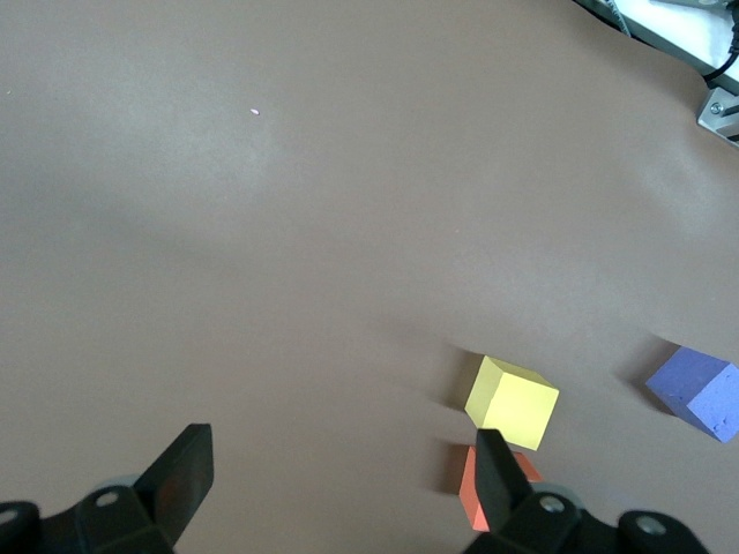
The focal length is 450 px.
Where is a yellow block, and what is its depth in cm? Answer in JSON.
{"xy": [512, 401], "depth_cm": 42.2}
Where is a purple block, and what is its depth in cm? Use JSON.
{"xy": [696, 383], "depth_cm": 44.1}
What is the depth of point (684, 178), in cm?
46.8
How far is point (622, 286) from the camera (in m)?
0.48
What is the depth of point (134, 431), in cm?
46.7
